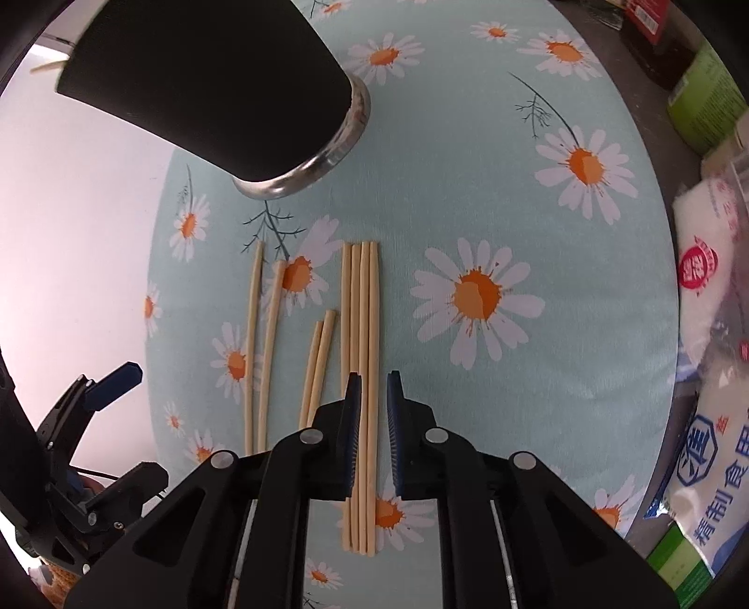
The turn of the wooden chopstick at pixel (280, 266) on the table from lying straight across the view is 79°.
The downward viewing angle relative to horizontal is 70°.
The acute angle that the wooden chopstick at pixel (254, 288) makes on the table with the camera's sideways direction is 85°.
